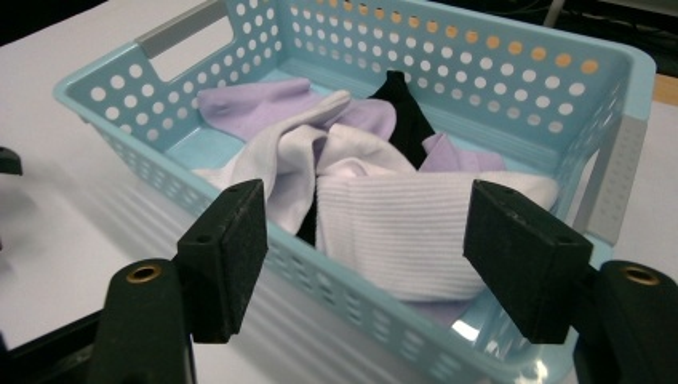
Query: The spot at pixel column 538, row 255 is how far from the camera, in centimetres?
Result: Maybe 7.0cm.
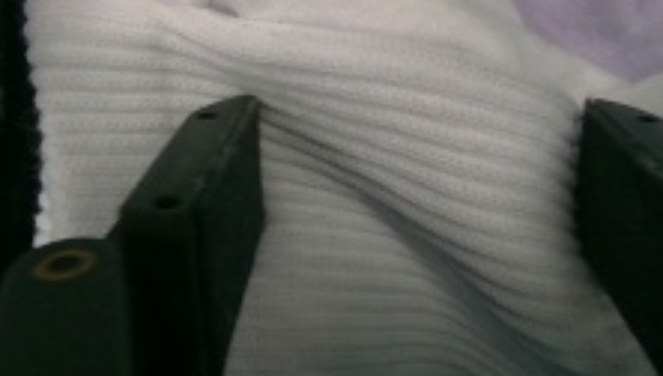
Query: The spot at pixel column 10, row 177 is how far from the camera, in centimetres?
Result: Maybe 10.7cm.
